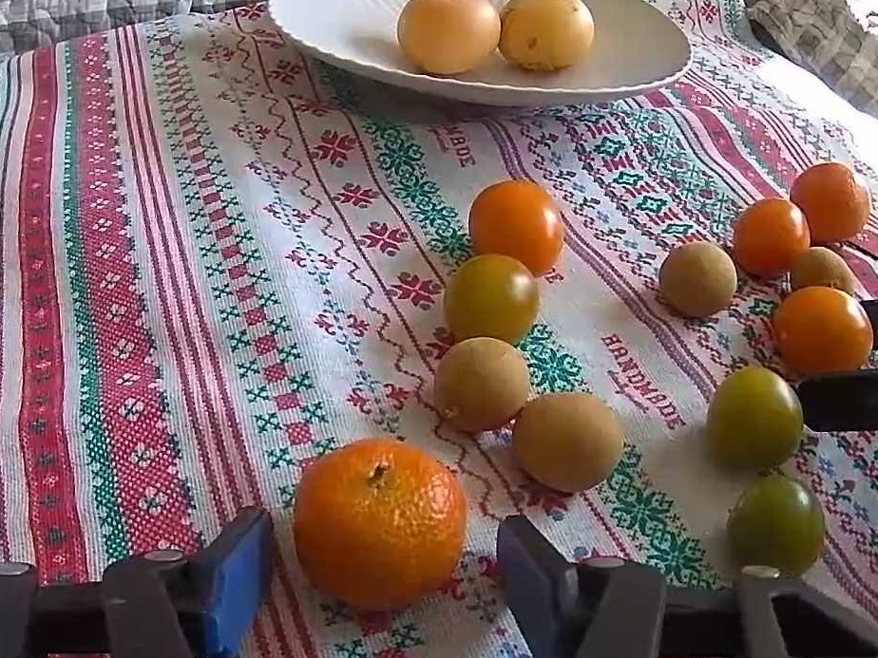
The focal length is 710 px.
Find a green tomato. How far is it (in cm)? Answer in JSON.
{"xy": [492, 294], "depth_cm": 20.4}
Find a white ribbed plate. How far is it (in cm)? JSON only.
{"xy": [339, 8], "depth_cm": 34.3}
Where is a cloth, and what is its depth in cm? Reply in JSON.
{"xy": [60, 308], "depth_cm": 21.9}
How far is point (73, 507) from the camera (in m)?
0.17
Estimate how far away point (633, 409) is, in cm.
20.3
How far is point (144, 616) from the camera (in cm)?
8.6
